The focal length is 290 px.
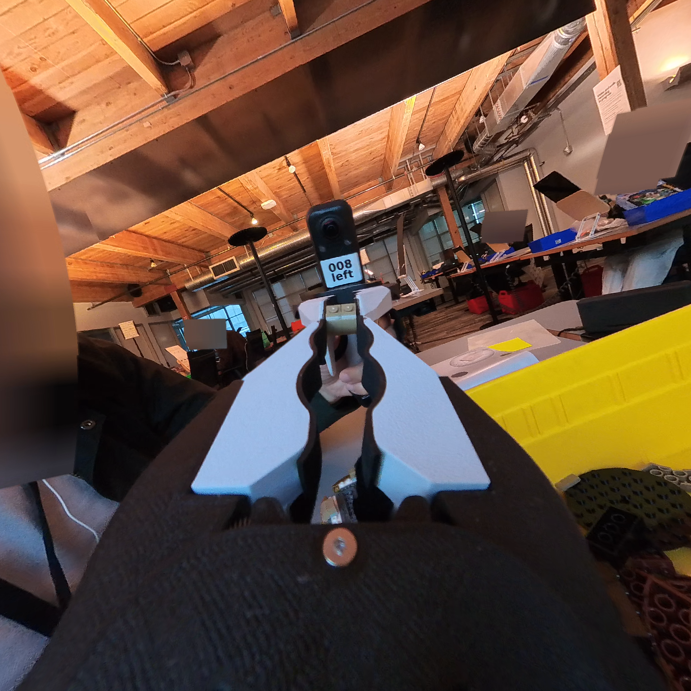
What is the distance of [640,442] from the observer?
8.69 inches

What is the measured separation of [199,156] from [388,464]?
389.3cm

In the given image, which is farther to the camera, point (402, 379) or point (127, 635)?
point (402, 379)

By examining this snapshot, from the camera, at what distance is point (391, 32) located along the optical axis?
2480 millimetres

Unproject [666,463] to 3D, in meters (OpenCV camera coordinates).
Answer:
(0.238, 0.088, 0.215)

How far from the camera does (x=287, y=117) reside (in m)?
2.921

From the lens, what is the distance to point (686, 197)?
160.5 centimetres

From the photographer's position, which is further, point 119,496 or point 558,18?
point 558,18

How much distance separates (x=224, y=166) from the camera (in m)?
3.215

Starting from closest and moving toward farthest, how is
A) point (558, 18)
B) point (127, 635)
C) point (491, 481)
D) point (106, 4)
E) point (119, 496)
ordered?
1. point (127, 635)
2. point (491, 481)
3. point (119, 496)
4. point (106, 4)
5. point (558, 18)

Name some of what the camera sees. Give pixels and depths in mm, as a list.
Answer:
- black round plate (628, 497): 191 mm

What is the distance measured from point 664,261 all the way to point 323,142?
392.7 cm

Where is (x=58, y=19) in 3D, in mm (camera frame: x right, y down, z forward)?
(-1997, -2262, 2014)

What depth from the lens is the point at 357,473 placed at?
0.318 metres

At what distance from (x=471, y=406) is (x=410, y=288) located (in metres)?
2.476

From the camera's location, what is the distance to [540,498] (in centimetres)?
6.1

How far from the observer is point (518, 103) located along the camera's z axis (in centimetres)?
403.1

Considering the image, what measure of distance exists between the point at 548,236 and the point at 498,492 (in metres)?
3.112
